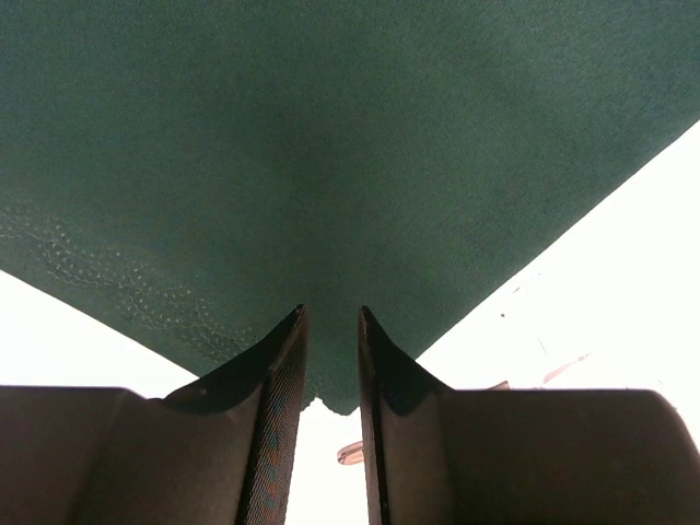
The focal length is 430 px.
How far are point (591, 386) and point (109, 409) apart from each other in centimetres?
28.7

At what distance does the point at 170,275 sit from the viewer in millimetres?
185

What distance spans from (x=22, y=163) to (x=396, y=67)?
14.2 centimetres

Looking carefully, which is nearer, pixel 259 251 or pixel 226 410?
pixel 226 410

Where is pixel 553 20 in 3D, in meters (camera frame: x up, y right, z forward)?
(0.083, 0.068, 0.141)

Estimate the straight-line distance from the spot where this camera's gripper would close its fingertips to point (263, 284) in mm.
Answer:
55

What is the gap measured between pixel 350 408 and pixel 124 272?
13.1 cm

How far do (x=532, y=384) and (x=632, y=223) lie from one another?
0.113 m

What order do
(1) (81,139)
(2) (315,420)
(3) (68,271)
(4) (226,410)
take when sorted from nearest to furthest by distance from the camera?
(4) (226,410), (1) (81,139), (3) (68,271), (2) (315,420)

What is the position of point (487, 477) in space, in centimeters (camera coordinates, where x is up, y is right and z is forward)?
(-1.5, 1.0, 3.0)

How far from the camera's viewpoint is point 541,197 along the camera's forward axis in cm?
17.8

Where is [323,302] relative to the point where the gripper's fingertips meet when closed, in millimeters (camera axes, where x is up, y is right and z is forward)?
(1, -6, 49)

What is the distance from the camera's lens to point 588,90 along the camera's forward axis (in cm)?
15.4

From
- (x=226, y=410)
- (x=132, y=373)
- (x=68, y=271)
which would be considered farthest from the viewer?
(x=132, y=373)

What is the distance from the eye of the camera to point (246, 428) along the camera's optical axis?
7.0cm

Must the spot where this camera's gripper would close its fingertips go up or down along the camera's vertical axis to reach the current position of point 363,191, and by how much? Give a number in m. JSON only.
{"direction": "up", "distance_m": 0.047}

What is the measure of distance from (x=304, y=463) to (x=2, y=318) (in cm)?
20.1

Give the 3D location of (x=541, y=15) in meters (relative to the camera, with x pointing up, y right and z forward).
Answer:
(0.084, 0.064, 0.140)

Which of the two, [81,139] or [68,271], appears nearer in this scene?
[81,139]

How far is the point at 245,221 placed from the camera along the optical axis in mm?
176

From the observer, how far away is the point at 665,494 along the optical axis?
2.9cm

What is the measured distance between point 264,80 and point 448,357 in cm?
17.1

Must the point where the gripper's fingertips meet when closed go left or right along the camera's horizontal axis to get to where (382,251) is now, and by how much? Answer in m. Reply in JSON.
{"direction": "right", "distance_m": 0.020}

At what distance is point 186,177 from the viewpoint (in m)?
0.165

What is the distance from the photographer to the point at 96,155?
6.24 inches

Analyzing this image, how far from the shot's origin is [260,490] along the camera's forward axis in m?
0.082

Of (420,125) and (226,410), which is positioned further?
(420,125)
